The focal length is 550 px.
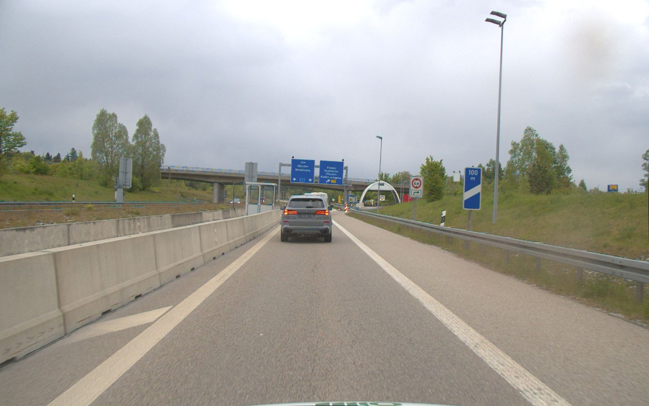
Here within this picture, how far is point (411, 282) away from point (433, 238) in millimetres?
12145

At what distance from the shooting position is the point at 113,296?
7.40 m

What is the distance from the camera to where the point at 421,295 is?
9.09 m

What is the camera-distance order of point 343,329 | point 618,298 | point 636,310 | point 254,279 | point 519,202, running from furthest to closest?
point 519,202, point 254,279, point 618,298, point 636,310, point 343,329

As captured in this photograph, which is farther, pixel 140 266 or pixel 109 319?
pixel 140 266

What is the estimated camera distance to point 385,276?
11549 mm

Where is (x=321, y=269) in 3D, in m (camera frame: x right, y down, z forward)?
(-0.20, 1.52, 12.50)

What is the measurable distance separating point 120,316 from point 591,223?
1875 centimetres

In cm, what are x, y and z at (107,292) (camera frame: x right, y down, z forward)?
(-298, 118, 730)

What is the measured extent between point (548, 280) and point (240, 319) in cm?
680

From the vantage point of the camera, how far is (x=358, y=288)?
32.7 ft

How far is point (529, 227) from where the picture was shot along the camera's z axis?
79.9ft

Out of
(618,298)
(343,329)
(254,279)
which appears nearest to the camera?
(343,329)

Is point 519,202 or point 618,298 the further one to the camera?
point 519,202

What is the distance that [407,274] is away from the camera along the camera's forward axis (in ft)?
38.8

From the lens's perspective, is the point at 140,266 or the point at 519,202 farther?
the point at 519,202

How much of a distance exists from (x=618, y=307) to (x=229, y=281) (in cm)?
669

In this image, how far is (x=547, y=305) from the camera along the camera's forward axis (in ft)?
27.8

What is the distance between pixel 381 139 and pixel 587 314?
6938 cm

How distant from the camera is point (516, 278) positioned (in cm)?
1142

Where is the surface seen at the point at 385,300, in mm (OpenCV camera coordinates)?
(865, 1506, 8512)

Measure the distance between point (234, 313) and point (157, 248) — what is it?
9.17 feet

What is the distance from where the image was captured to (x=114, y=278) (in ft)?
25.0
